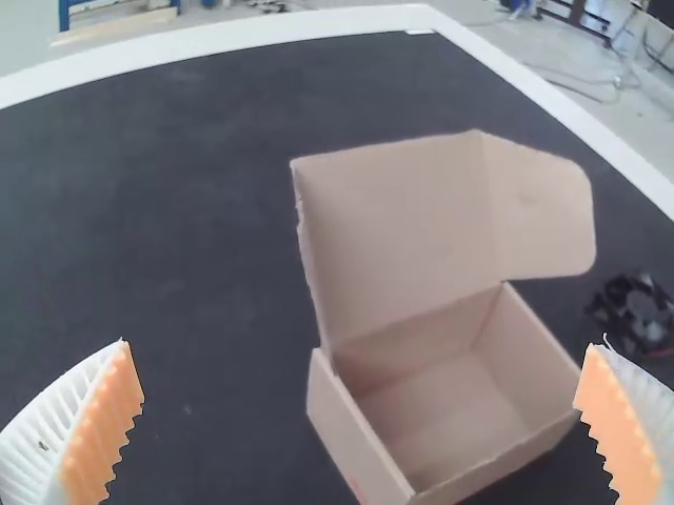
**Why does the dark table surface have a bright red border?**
The border is white, not red.

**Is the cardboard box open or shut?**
Open

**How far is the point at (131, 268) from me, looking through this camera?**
53.2 centimetres

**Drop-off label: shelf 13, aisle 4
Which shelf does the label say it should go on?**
The label says it should go on shelf 13.

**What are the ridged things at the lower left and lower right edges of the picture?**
Gripper fingers

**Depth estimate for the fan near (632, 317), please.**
56.9 centimetres

